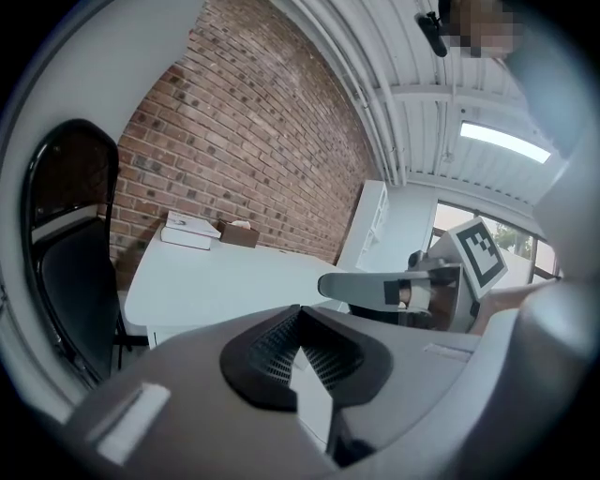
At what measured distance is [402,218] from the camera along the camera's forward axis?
2.544m

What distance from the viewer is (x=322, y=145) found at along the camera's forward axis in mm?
1093

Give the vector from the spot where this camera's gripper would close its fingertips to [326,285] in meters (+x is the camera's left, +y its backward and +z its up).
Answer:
(-0.015, -0.022, 0.007)

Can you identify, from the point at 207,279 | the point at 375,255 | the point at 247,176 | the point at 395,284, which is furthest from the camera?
the point at 375,255

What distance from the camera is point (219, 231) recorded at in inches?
25.83

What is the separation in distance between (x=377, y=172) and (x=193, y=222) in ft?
9.181

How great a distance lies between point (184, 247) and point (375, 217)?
1.912m

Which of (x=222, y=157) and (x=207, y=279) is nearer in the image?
(x=207, y=279)

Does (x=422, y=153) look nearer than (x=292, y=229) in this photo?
No

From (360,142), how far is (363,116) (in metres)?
0.351

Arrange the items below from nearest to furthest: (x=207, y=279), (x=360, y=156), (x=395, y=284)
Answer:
(x=395, y=284)
(x=207, y=279)
(x=360, y=156)

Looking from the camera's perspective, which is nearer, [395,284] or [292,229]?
[395,284]

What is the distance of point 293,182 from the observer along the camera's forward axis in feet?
3.310

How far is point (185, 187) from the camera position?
0.530 metres

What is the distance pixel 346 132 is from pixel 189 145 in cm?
148.0

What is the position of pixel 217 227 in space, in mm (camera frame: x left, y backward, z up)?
(473, -699, 63)

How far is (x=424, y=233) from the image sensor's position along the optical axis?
2290mm

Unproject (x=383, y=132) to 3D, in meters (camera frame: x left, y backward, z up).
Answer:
(-1.072, -1.438, 1.410)

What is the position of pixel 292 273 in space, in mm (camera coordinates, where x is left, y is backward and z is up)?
(50, -626, -158)

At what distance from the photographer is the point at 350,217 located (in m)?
1.898

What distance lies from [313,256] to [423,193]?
2856 mm

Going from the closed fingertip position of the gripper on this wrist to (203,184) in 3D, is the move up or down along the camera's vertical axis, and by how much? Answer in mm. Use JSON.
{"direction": "up", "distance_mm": 328}

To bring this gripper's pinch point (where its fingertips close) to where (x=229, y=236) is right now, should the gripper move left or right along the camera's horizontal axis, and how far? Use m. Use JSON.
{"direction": "left", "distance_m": 0.375}

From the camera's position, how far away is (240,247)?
694mm

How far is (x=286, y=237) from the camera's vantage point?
113.2 centimetres

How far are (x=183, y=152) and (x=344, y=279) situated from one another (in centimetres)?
81.4

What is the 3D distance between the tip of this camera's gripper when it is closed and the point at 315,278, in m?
0.588
